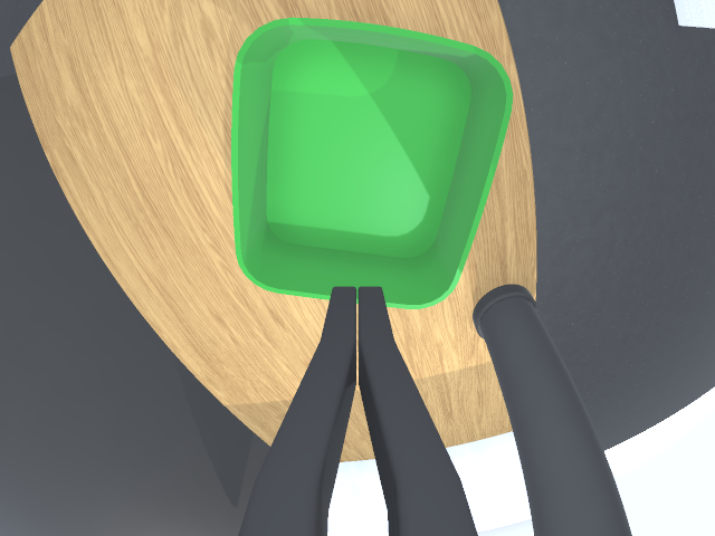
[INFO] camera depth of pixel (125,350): 18.3 inches.
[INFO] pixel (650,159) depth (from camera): 37.3 inches.
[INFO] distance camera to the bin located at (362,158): 11.6 inches.
